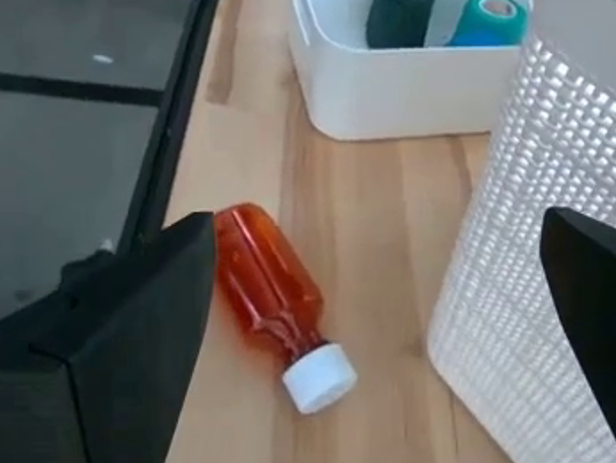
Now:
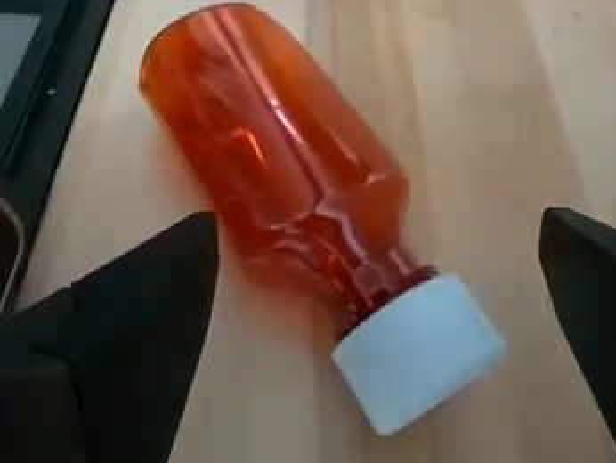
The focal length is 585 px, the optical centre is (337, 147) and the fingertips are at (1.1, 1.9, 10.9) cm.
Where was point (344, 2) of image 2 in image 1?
[301, 188]
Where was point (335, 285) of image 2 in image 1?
[285, 348]
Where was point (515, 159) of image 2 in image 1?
[381, 289]
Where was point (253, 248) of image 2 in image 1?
[250, 329]
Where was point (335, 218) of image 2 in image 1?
[287, 317]
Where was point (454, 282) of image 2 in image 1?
[338, 347]
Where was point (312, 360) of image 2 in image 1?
[272, 383]
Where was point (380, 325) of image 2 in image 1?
[303, 364]
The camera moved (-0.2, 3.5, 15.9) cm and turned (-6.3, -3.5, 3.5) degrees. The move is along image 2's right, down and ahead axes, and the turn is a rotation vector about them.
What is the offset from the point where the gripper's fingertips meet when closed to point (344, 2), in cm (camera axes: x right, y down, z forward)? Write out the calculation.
In image 1: (301, 188)
Lens distortion: small
Corrected for the turn = (301, 188) rotated by (6.3, 3.5, -3.5) degrees = (337, 125)
Parallax in y = 125 - 2 = 123 px
Pixels from centre = 125 - 147 = -22 px
Depth = (focal length * move down - pixels from centre * move ahead) / parallax = (585 * 3.5 - (-22) * 15.9) / 123 = (2047.5 - (-349.8)) / 123 = 2397.3 / 123 = 19.5 cm
Right of the camera = (x - centre x) * depth / focal length = (344 - 337) * 19.5 / 585 = 0.2 cm
Down from the camera = (y - centre y) * depth / focal length = (2 - 147) * 19.5 / 585 = -4.8 cm
Offset = (right, down, depth) - fingertips = (0.2, -4.8, 19.5) - (1.1, 1.9, 10.9) = (-0.9, -6.7, 8.6) cm
Is that point where the fingertips would close? no
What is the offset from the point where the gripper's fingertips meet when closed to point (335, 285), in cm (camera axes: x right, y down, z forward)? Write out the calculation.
In image 1: (285, 348)
Lens distortion: small
Corrected for the turn = (285, 348) rotated by (6.3, 3.5, -3.5) degrees = (332, 280)
Parallax in y = 280 - 285 = -5 px, too small to triangulate
Estimated depth ~ 11.8 cm
Right of the camera = (x - centre x) * depth / focal length = (335 - 337) * 11.8 / 585 = 0.0 cm
Down from the camera = (y - centre y) * depth / focal length = (285 - 147) * 11.8 / 585 = 2.8 cm
Offset = (right, down, depth) - fingertips = (0.0, 2.8, 11.8) - (1.1, 1.9, 10.9) = (-1.1, 0.9, 0.9) cm
Is that point where the fingertips would close? maybe
